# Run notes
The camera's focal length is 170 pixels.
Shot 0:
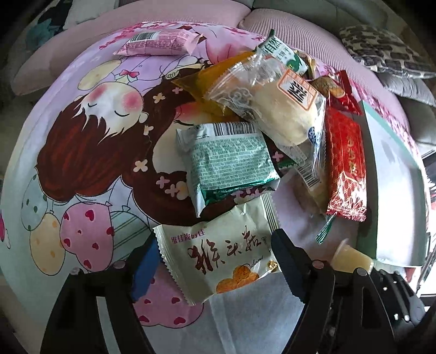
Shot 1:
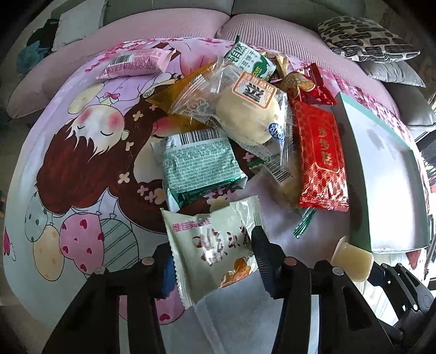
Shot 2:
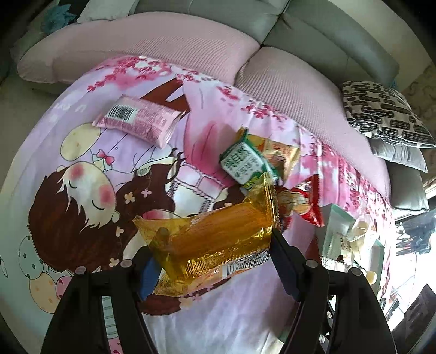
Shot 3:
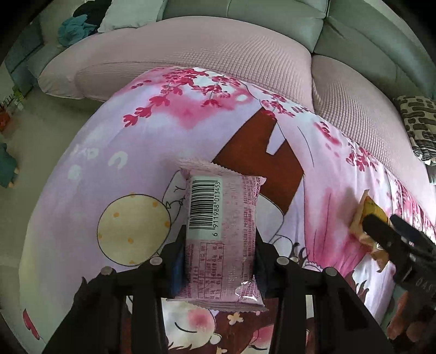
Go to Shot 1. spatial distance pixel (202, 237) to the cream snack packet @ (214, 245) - 10 mm
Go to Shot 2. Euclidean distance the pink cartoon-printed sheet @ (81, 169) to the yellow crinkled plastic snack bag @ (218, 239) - 185 mm
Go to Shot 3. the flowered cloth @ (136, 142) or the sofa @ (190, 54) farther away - the sofa
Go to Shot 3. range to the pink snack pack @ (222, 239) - 89 mm
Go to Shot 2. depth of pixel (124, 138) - 183 mm
